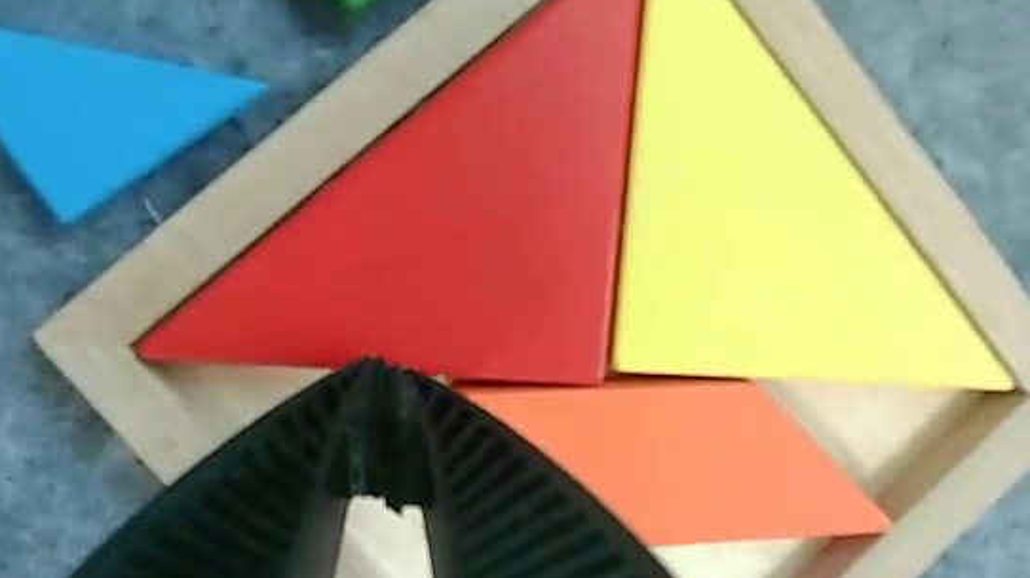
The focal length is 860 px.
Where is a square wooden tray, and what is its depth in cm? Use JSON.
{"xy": [439, 21], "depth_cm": 12.5}
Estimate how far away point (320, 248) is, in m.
0.12
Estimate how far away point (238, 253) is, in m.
0.12
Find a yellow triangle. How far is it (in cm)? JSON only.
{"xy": [772, 225], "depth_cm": 13.3}
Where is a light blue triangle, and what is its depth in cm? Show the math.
Location: (71, 107)
Edge pixels: (54, 214), (89, 46)
Size in the image = √((89 − 54)² + (214 − 46)²) = 172 px
True size ≈ 2.4 cm
Distance = focal length × true size / size in the image = 860 × 2.4 / 172 = 12.0 cm
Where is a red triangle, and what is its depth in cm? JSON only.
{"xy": [451, 236], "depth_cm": 12.5}
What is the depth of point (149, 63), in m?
0.12
